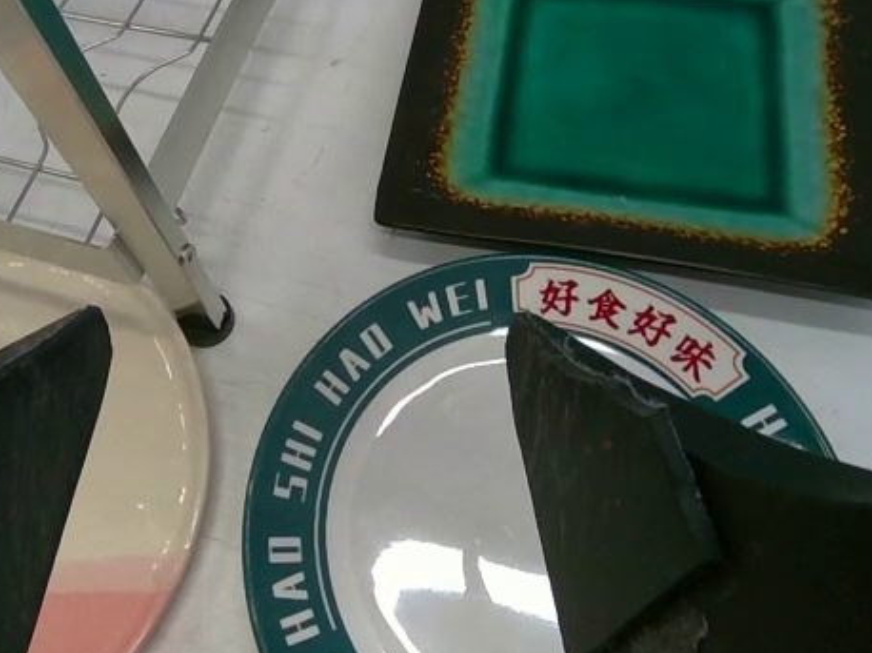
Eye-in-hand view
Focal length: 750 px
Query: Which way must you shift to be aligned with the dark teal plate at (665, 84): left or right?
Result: My answer: right.
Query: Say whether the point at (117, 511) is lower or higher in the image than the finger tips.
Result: In the image, the point at (117, 511) appears lower than the finger tips.
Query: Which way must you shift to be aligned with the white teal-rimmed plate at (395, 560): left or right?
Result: My answer: right.
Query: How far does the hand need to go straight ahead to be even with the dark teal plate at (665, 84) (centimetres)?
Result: 18.9 centimetres from the fingertips.
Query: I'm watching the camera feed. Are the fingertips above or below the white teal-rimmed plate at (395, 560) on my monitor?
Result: The fingertips appear above the white teal-rimmed plate at (395, 560) in the photo.
